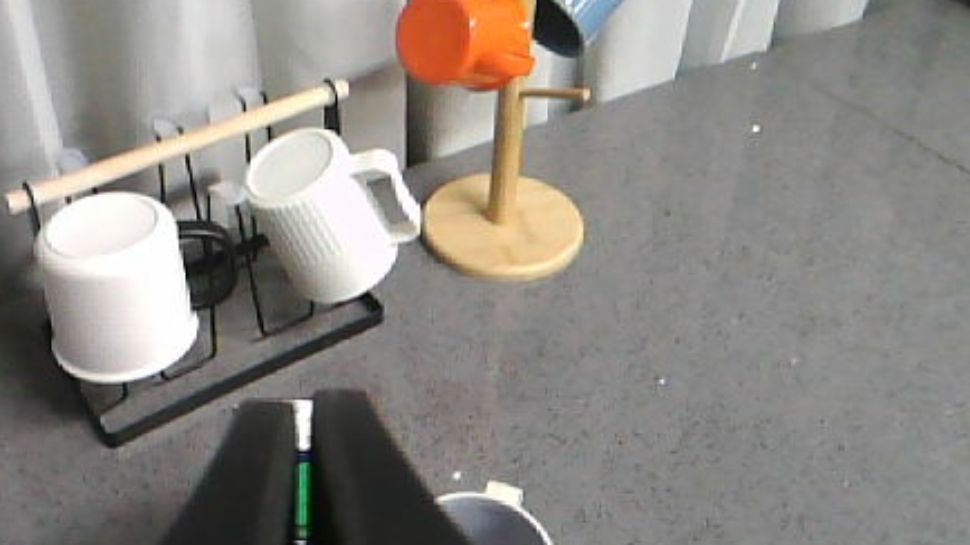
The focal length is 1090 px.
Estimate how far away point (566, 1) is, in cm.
79.1
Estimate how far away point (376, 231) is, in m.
0.751
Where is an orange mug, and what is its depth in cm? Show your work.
Pixel: (461, 36)
Edge pixels: (396, 37), (528, 37)
Size in the image = 528 − 396 = 132 px
Real size ≈ 9.0 cm
Depth = focal length × real size / size in the image = 1090 × 9.0 / 132 = 74.3 cm
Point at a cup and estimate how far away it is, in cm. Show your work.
Pixel: (334, 237)
Edge pixels: (297, 130), (374, 284)
Size in the image = √((374 − 297)² + (284 − 130)²) = 172 px
Real size ≈ 12.0 cm
Depth = focal length × real size / size in the image = 1090 × 12.0 / 172 = 76.0 cm
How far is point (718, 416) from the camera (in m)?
0.733
